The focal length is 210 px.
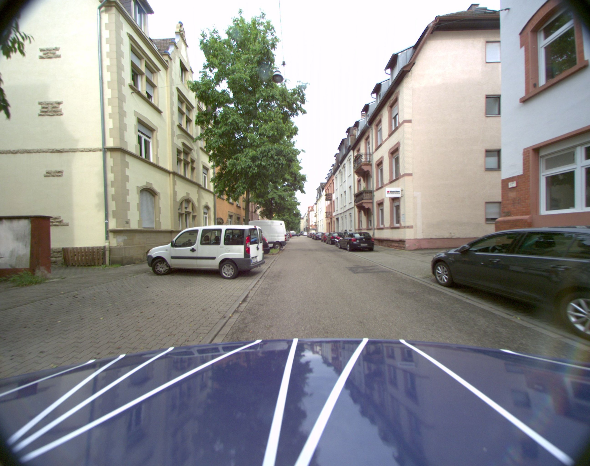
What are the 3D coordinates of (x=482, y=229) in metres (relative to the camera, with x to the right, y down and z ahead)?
(11.86, -0.34, 13.17)

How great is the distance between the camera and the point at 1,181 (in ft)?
30.6

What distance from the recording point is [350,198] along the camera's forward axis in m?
26.9

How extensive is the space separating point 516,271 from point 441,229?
11347 millimetres

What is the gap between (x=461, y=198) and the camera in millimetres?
13122

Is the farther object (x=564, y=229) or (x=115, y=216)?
(x=115, y=216)

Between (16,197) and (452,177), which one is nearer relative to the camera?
(16,197)

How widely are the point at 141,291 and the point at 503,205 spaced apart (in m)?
11.7

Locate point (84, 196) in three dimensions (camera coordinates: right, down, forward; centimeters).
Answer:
(-957, -173, 938)

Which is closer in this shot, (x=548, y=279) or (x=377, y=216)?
(x=548, y=279)

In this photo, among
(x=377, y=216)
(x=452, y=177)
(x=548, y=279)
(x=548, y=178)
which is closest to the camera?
(x=548, y=279)

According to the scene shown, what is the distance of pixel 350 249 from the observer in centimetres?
1429

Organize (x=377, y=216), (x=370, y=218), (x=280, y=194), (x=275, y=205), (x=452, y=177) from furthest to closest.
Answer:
(x=275, y=205)
(x=280, y=194)
(x=370, y=218)
(x=377, y=216)
(x=452, y=177)

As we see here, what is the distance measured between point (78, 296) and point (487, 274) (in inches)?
366

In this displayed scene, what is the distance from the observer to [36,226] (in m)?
6.22

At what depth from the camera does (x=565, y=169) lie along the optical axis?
5.55 metres

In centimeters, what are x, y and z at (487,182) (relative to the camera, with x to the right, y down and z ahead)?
(1206, -332, 1308)

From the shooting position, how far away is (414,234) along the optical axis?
519 inches

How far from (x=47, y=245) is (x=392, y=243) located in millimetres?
17020

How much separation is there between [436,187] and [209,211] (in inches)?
705

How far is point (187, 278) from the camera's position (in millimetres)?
7502

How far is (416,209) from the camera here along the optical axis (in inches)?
518

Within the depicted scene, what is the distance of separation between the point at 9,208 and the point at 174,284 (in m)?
9.82
